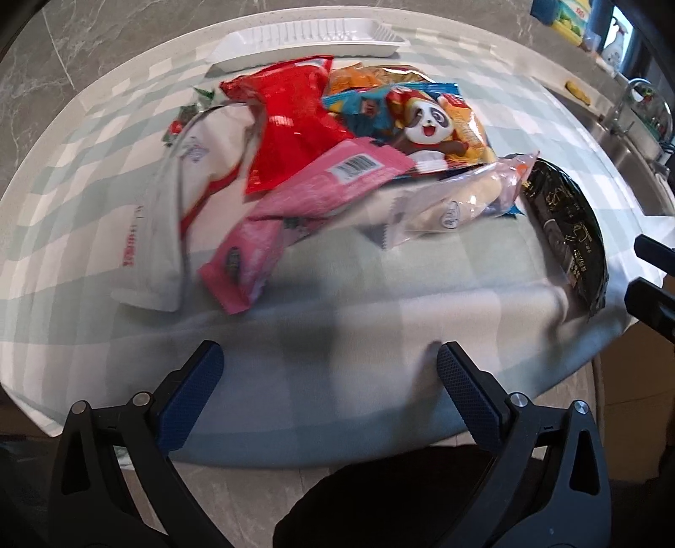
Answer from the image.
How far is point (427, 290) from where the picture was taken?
5.3 inches

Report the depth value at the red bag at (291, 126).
5.5 inches

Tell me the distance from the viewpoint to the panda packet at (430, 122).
5.0 inches

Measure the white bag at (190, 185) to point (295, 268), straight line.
3.2 inches

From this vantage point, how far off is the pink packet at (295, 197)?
4.6 inches

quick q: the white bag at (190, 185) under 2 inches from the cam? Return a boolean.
false

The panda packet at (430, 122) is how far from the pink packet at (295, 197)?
3.7 inches

